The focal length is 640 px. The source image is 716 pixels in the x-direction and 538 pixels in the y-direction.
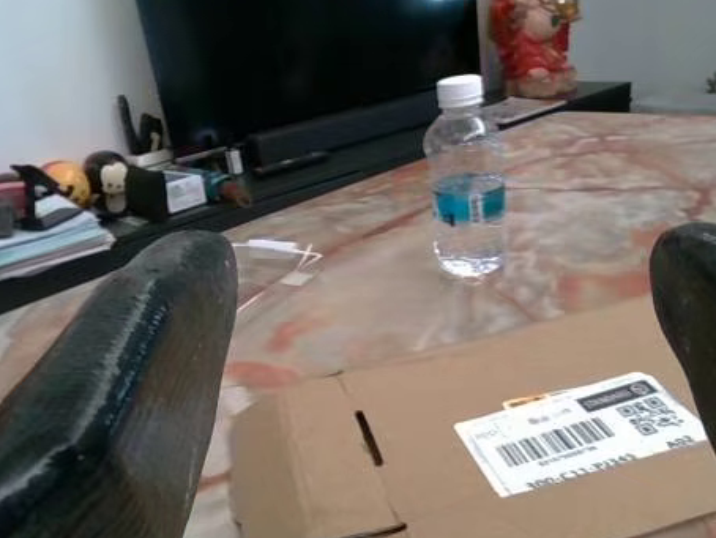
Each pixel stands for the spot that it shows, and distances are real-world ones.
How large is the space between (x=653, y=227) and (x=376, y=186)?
0.310 metres

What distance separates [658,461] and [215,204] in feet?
3.637

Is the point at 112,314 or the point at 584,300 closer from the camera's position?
the point at 112,314

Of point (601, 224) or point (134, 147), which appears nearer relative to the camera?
point (601, 224)

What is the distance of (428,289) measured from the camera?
43.9 centimetres

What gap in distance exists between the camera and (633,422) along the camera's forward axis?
268mm

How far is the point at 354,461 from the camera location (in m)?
0.265

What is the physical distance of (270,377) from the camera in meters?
0.361

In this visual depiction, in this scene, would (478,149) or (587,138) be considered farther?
(587,138)

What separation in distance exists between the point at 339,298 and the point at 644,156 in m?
0.400

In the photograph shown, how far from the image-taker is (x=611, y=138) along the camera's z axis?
0.749m

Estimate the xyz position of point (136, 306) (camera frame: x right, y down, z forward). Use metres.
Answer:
(-0.024, 0.004, 0.069)

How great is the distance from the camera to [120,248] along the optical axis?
112.7cm

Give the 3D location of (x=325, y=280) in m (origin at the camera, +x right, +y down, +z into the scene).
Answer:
(-0.025, 0.008, 0.479)

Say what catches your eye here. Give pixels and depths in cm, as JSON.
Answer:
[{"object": "cardboard", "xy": [491, 461], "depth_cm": 25.8}]

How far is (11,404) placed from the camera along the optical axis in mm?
60

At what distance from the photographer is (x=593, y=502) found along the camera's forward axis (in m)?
0.234

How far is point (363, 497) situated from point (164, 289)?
0.195 metres
